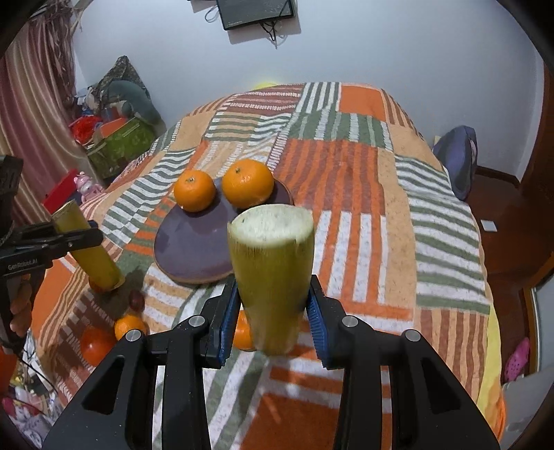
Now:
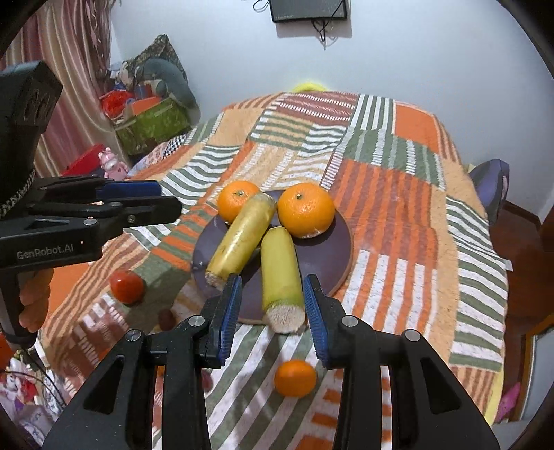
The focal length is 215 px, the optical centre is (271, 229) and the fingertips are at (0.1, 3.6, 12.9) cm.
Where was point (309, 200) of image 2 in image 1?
[245, 172]
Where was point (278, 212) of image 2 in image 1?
[222, 188]
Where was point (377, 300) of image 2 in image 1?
[320, 249]
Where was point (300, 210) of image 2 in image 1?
[239, 181]
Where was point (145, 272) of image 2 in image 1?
[120, 266]
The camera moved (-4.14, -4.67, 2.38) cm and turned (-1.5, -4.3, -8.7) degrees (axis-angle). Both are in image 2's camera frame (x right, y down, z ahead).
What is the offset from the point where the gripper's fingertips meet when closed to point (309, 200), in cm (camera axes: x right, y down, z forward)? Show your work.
Same point in image 1: (245, 172)
Lens distortion: small
Corrected for the turn = (245, 172) rotated by (1.5, 4.3, 8.7) degrees = (270, 164)
Parallax in x = 270 - 309 = -39 px
Pixels from centre = 270 - 271 = -1 px
Depth = (focal length * move right - pixels from centre * move ahead) / parallax = (215 * (-4.14) - (-1) * 2.38) / (-39) = (-890.1 - (-2.38)) / (-39) = -887.72 / (-39) = 22.8 cm
Right of the camera = (x - centre x) * depth / focal length = (309 - 271) * 22.8 / 215 = 4.0 cm
Down from the camera = (y - centre y) * depth / focal length = (200 - 229) * 22.8 / 215 = -3.1 cm
Offset = (right, down, depth) - fingertips = (4.0, -3.1, 22.8) - (0.1, 3.6, 12.9) = (3.9, -6.7, 9.9) cm
Between the fingers? no
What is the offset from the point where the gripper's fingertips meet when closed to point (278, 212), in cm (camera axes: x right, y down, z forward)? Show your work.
Same point in image 1: (222, 188)
Lens distortion: small
Corrected for the turn = (222, 188) rotated by (1.5, 4.3, 8.7) degrees = (246, 177)
Parallax in y = 177 - 212 = -35 px
Pixels from centre = 177 - 229 = -52 px
Depth = (focal length * move down - pixels from centre * move ahead) / parallax = (215 * (-4.67) - (-52) * 2.38) / (-35) = (-1004.05 - (-123.76)) / (-35) = -880.29 / (-35) = 25.2 cm
Right of the camera = (x - centre x) * depth / focal length = (278 - 271) * 25.2 / 215 = 0.8 cm
Down from the camera = (y - centre y) * depth / focal length = (212 - 229) * 25.2 / 215 = -2.0 cm
Offset = (right, down, depth) - fingertips = (0.8, -2.0, 25.2) - (0.1, 3.6, 12.9) = (0.7, -5.6, 12.3) cm
Between the fingers? no
